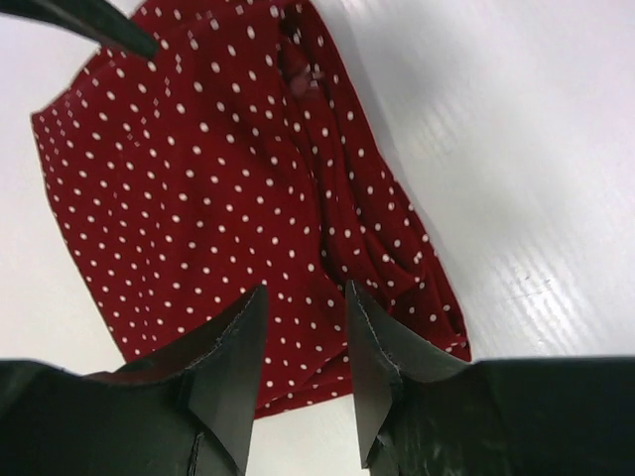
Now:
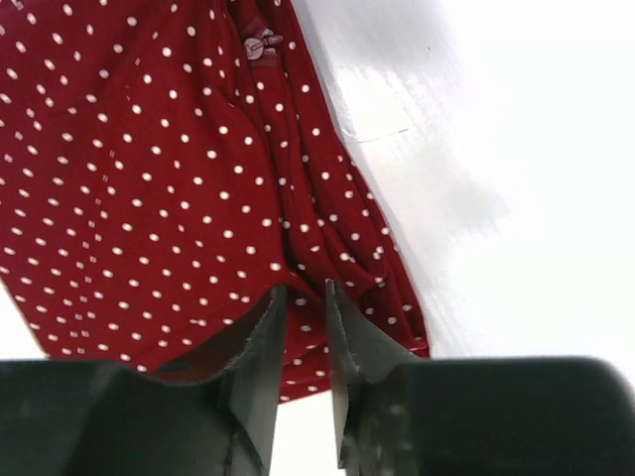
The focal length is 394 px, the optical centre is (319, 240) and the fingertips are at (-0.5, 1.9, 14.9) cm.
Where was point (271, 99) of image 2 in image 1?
[317, 126]
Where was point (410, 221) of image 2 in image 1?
[448, 230]
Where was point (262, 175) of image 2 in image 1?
[306, 191]
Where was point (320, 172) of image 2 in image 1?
[365, 186]
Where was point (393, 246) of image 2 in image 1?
[433, 252]
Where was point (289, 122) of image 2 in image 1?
[334, 145]
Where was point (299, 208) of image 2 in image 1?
[343, 217]
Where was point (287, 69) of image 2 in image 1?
[331, 99]
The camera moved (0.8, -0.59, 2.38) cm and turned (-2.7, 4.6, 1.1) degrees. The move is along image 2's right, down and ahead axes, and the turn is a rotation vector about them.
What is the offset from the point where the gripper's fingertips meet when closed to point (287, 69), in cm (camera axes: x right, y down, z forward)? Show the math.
Match in image 1: (331, 99)
Lens distortion: small
With the camera's turn undone = (331, 99) rotated by (2.7, -4.6, -1.1) degrees = (296, 78)
Disparity in x = 296 − 287 = 9 px, too small to triangulate
Estimated depth ≈ 16.3 cm
Right of the camera = (x − centre x) × depth / focal length = (287 − 319) × 16.3 / 394 = -1.3 cm
Down from the camera = (y − centre y) × depth / focal length = (69 − 240) × 16.3 / 394 = -7.1 cm
Offset = (right, down, depth) − fingertips = (-1.3, -7.1, 16.3) − (-0.5, 1.9, 14.9) = (-0.8, -9.0, 1.4) cm
Would closing now pinch that exact spot? no
